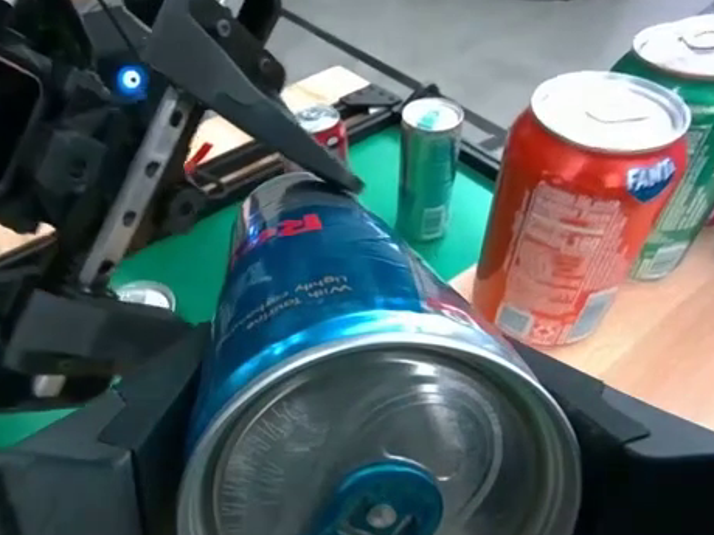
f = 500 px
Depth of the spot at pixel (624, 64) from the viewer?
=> Close to 23.2 cm.
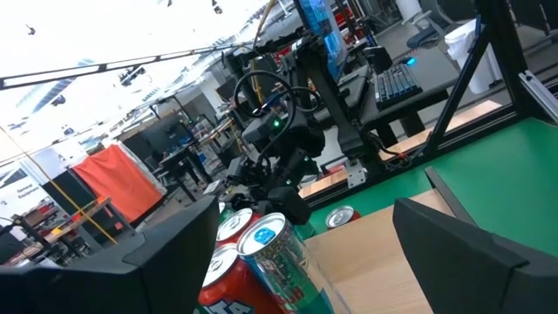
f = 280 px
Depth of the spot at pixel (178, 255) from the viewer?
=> Close to 7.3 cm.
